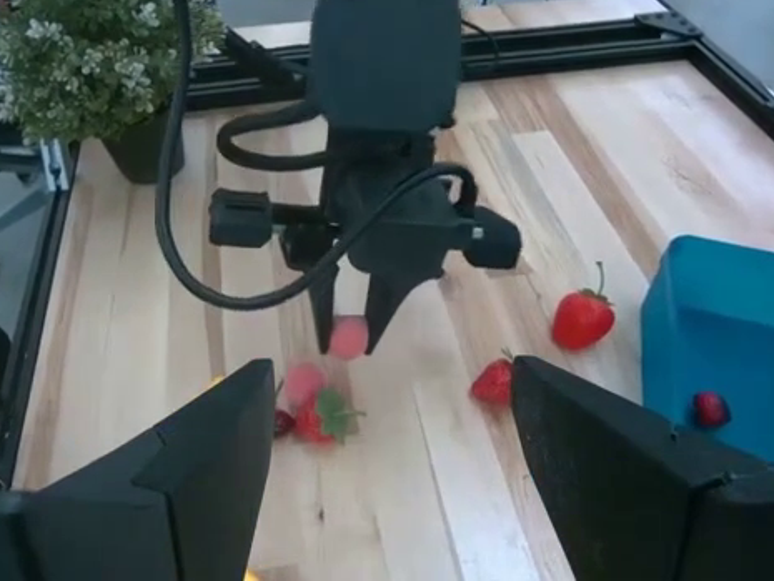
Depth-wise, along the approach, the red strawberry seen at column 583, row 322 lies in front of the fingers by 26 cm.
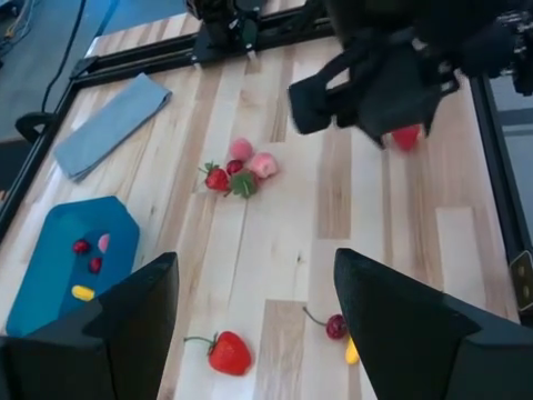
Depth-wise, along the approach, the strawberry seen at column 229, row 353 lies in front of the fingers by 19 cm.
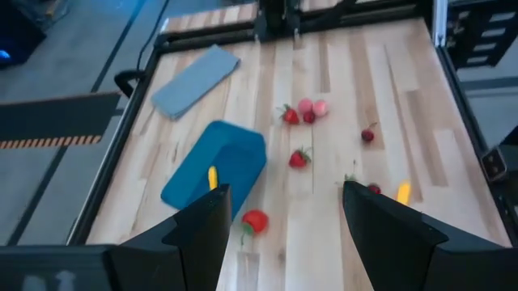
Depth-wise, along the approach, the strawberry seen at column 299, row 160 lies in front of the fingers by 35 cm.
